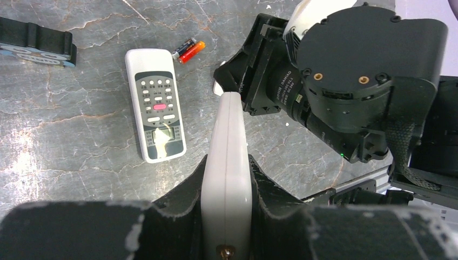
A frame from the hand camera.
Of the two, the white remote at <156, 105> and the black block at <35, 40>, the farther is the white remote.
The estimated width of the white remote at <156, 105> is 5.2cm.
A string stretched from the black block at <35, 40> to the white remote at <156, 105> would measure 12.4cm.
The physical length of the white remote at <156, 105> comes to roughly 13.2cm.
